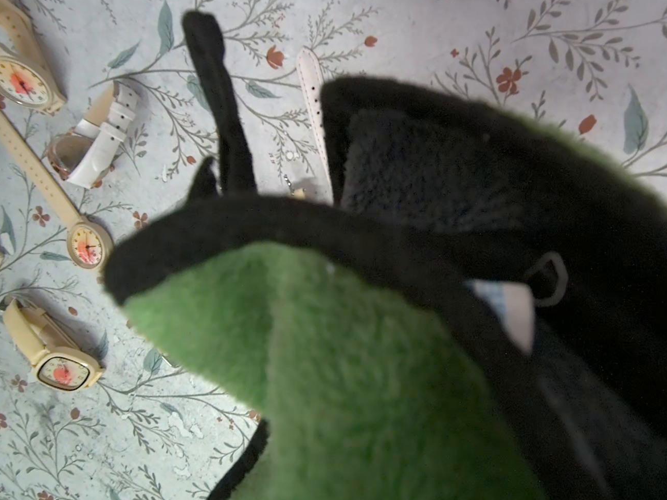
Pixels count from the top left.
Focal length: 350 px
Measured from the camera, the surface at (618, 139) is 164 millimetres away.
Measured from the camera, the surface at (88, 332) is 316 millimetres away.
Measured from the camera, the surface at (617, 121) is 162 millimetres away.
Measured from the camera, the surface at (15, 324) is 304 millimetres away.
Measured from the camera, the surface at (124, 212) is 279 millimetres away.
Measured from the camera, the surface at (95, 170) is 244 millimetres away.
